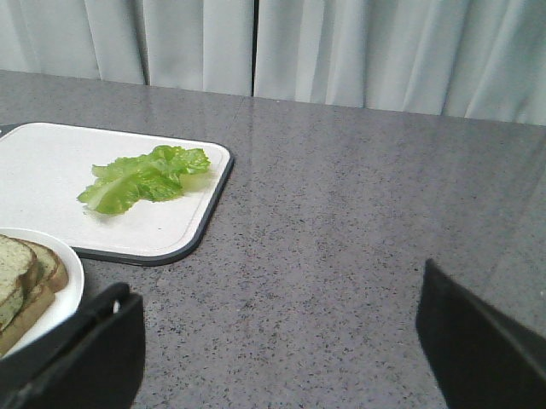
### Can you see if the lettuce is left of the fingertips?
Yes.

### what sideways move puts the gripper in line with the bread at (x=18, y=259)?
Left 0.201 m.

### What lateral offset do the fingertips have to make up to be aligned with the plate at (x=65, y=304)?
Left 0.166 m.

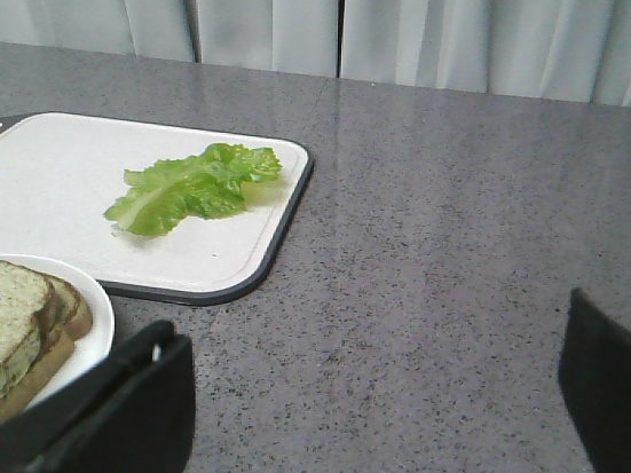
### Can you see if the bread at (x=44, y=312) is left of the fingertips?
Yes.

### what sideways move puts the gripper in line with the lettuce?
Left 0.143 m.

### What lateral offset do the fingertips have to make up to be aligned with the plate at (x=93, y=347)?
Left 0.164 m.

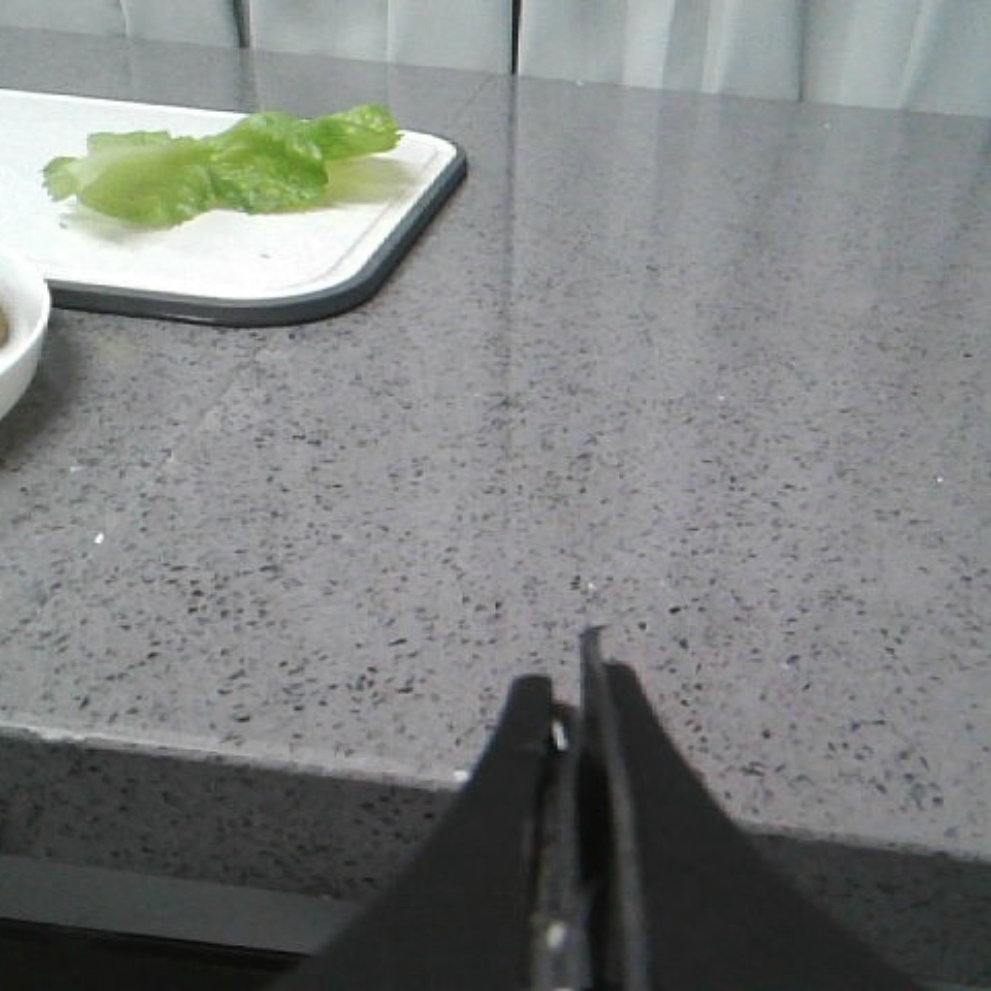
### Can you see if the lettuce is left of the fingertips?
Yes.

